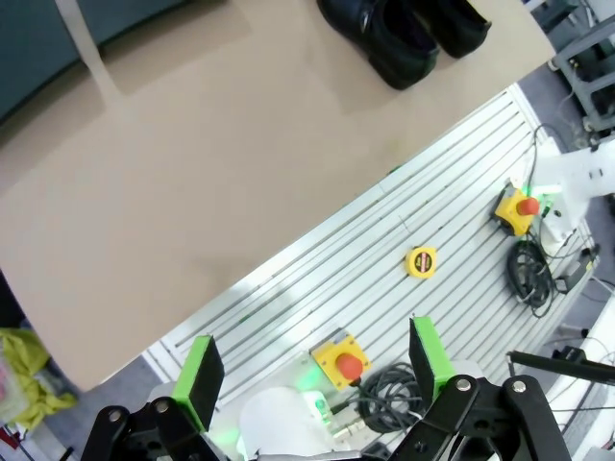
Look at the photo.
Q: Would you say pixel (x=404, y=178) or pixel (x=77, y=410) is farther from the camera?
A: pixel (x=77, y=410)
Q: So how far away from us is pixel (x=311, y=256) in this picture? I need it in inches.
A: 24.1 inches
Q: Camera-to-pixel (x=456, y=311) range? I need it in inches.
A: 26.7 inches
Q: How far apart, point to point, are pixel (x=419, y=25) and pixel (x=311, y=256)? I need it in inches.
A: 16.6 inches
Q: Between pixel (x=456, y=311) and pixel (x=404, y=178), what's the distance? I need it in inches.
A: 11.8 inches
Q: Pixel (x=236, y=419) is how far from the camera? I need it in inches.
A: 21.6 inches
